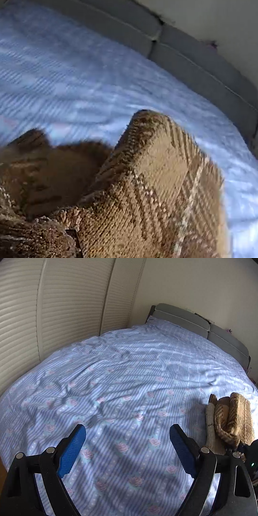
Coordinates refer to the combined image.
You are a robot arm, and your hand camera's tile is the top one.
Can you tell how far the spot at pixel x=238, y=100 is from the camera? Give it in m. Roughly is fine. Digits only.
1.9
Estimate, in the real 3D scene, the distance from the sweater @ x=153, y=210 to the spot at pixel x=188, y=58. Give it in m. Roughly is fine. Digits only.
1.8
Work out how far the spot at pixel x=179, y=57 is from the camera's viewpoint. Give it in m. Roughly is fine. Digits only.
1.9
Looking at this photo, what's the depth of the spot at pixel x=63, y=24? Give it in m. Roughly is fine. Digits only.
1.5
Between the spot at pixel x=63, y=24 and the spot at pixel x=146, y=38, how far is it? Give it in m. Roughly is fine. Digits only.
0.6
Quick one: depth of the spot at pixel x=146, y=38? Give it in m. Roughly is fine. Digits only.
1.8
